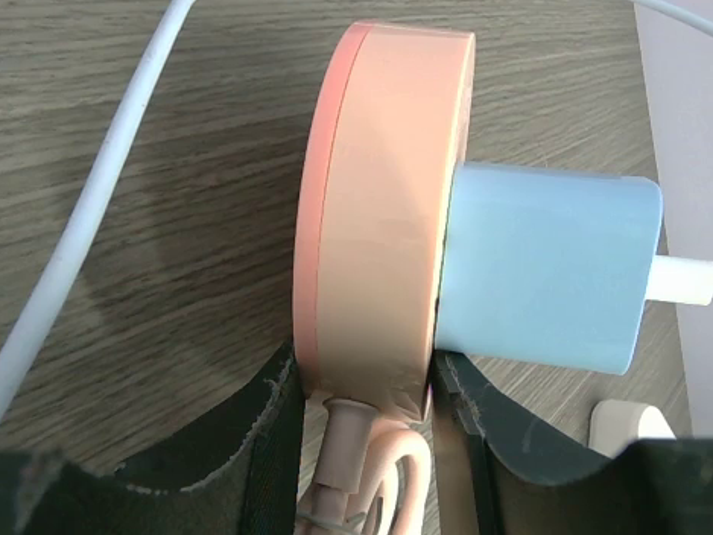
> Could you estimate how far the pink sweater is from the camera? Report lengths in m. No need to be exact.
pink sweater not found
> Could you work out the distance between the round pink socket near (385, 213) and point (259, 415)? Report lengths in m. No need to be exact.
0.04
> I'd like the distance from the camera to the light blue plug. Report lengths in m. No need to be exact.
0.12
